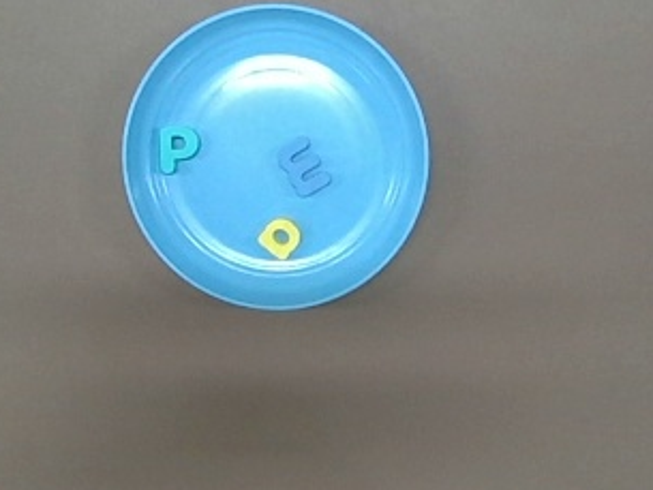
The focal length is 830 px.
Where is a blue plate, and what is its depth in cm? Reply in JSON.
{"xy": [277, 159], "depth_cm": 55.2}
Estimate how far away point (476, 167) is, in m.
0.56
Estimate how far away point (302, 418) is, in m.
0.58
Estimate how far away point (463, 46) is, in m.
0.55
